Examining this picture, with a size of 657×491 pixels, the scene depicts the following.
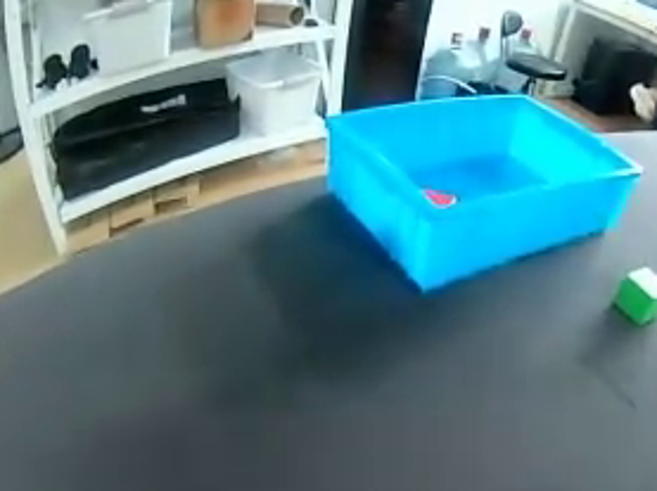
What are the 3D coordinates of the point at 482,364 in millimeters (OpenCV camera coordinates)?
(95, 73, 292)

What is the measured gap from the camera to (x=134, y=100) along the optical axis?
5.942 ft

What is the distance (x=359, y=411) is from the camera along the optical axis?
0.887 feet

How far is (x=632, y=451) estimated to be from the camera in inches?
9.10

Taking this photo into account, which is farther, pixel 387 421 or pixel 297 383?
pixel 297 383

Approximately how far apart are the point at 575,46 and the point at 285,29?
1.792 metres

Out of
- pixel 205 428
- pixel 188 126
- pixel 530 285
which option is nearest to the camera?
pixel 205 428

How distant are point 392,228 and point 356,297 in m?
0.056

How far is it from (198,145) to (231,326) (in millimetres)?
1594

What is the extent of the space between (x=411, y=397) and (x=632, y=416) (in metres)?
0.140

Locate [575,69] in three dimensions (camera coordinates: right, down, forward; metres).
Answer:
(1.331, -1.128, 2.615)

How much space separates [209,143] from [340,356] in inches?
65.15

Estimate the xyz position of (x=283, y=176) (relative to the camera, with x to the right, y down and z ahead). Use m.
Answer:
(-0.180, -0.263, 1.899)

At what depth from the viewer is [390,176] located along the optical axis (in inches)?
13.36

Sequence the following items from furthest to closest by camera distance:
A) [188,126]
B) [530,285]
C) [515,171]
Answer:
1. [188,126]
2. [515,171]
3. [530,285]

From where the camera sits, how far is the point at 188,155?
5.889 feet

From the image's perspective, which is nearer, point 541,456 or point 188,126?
point 541,456

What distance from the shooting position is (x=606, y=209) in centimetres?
39.2

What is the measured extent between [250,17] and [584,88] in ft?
6.640

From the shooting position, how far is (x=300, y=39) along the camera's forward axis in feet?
5.480

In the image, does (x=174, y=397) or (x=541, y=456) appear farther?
(x=174, y=397)

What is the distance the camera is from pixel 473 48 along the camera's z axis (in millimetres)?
2204

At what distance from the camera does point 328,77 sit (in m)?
1.877
